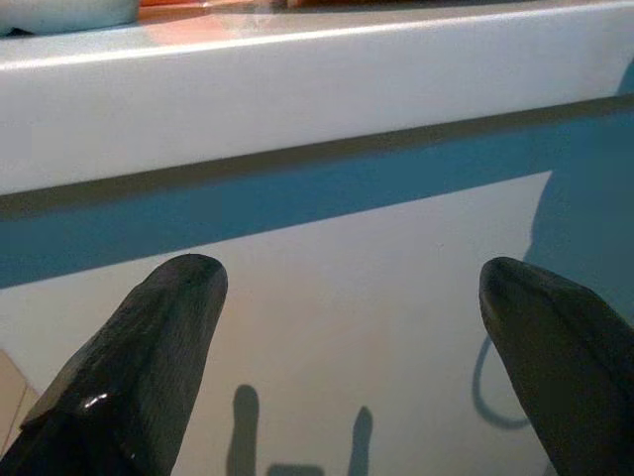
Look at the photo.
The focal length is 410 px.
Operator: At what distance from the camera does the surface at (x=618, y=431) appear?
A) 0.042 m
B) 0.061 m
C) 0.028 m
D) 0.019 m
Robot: B) 0.061 m
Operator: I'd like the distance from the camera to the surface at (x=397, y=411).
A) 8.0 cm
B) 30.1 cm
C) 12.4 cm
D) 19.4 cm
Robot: B) 30.1 cm
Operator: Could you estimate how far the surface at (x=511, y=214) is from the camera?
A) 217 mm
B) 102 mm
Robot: A) 217 mm
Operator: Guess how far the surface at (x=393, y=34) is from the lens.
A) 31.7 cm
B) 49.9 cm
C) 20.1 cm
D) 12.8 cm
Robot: D) 12.8 cm
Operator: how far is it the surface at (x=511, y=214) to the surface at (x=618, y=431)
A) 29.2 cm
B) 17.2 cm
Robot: B) 17.2 cm
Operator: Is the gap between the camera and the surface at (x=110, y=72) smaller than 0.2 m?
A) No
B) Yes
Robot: B) Yes
